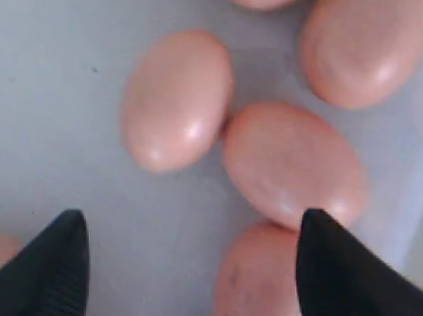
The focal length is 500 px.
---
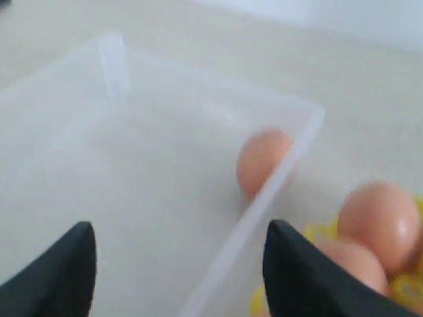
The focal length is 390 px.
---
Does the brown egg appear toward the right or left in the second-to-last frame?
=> Right
